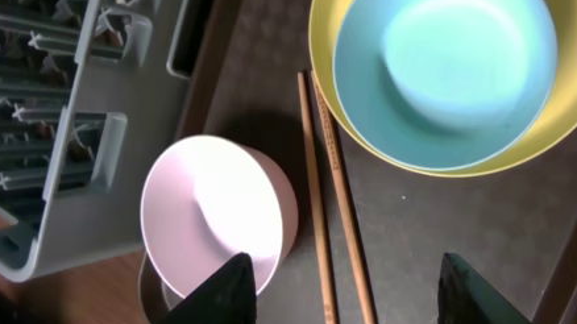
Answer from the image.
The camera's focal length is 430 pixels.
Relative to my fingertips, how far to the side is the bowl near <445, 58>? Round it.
I'd say 7cm right.
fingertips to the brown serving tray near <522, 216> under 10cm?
no
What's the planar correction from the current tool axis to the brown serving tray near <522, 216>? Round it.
The gripper should go 11cm right and 8cm down.
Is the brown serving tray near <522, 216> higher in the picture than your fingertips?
Yes.
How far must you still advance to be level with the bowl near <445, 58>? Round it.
Something like 20cm.
